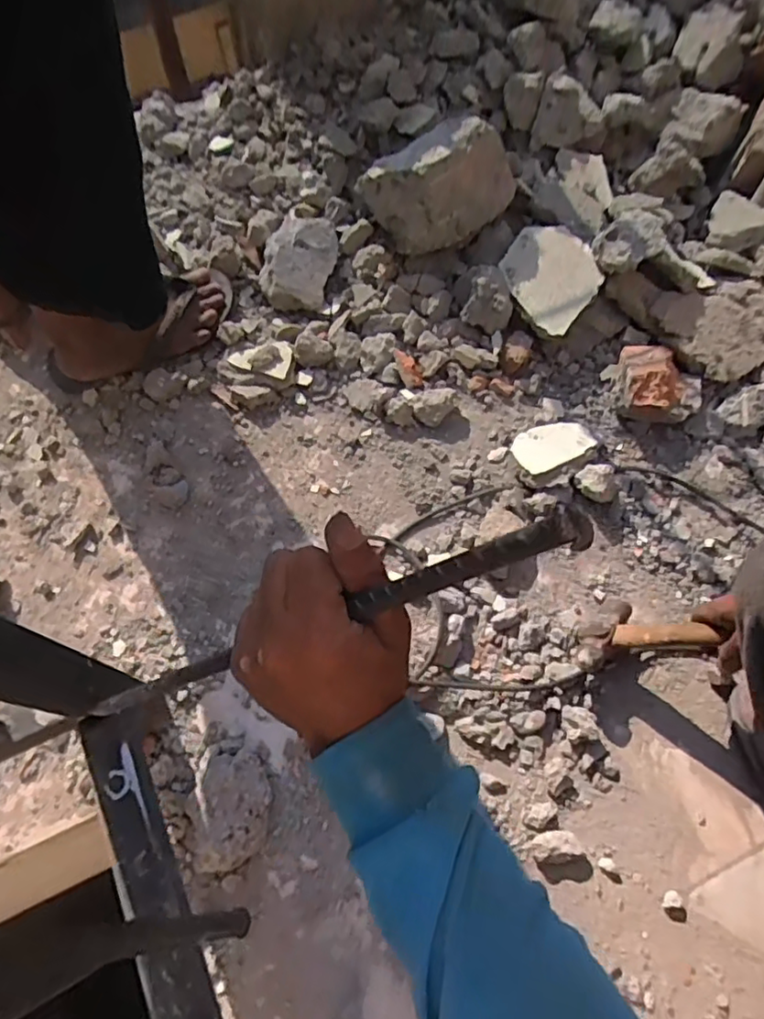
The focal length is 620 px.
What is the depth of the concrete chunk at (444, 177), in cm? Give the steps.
Endpoints: (374, 220), (502, 142)
True span ≈ 19.8 cm
Span in pixels = √((502 − 374)² + (220 − 142)²) = 150 px
Distance = focal length × true span ÷ span in pixels = 620 × 19.8 ÷ 150 = 81.8 cm
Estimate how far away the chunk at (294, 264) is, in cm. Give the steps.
Endpoints: (295, 216), (295, 312)
True span ≈ 13.3 cm
Span in pixels = 312 − 216 = 96 px
Distance = focal length × true span ÷ span in pixels = 620 × 13.3 ÷ 96 = 85.9 cm
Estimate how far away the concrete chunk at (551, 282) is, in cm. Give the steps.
Endpoints: (587, 245), (526, 320)
True span ≈ 13.2 cm
Span in pixels = √((587 − 526)² + (320 − 245)²) = 97 px
Distance = focal length × true span ÷ span in pixels = 620 × 13.2 ÷ 97 = 84.4 cm
